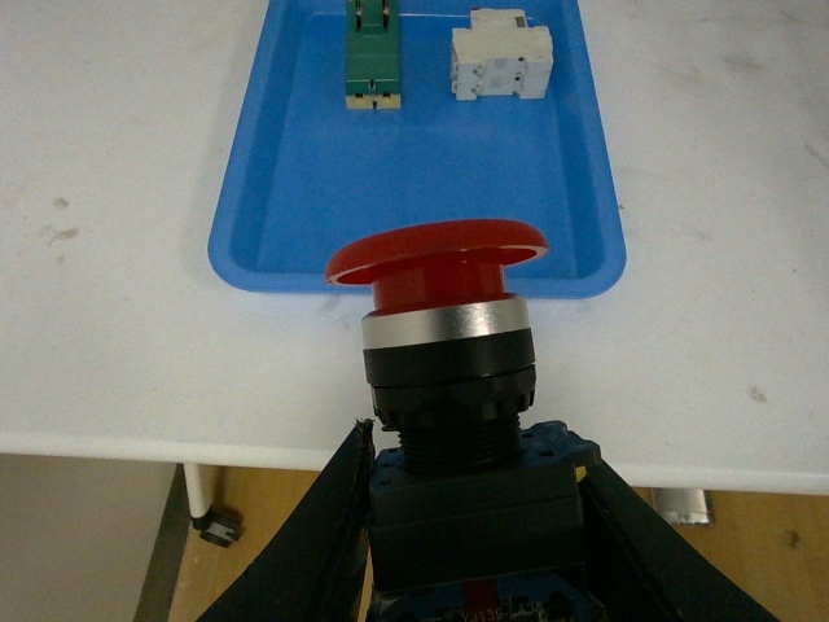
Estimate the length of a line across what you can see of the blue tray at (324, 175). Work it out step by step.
Physical span ≈ 26.3 cm
Edge pixels: (232, 149), (605, 149)
Apparent span = 605 - 232 = 373 px
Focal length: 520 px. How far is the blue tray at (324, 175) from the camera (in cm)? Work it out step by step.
Depth = focal length · physical span / apparent span = 520 · 26.3 / 373 = 36.7 cm
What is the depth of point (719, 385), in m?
0.320
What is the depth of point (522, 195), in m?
0.385
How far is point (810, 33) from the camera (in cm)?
47.1
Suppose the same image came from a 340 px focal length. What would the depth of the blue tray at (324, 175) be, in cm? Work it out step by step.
Depth = focal length · physical span / apparent span = 340 · 26.3 / 373 = 24.0 cm
